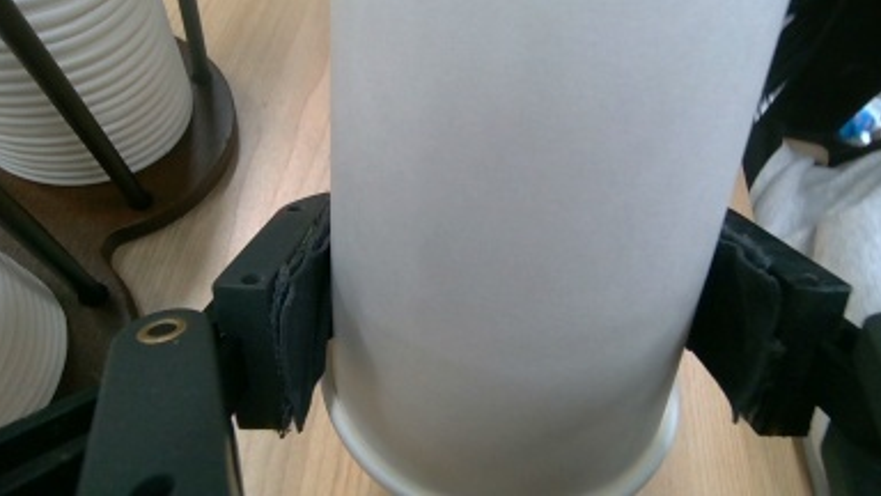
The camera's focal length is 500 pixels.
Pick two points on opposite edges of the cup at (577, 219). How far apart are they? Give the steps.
Actual size ≈ 5.5 cm
Edges: (330, 217), (720, 221)
Size in pixels = √((720 - 330)² + (221 - 217)²) = 390 px
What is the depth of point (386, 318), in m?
0.072
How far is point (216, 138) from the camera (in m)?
0.208
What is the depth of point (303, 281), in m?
0.077
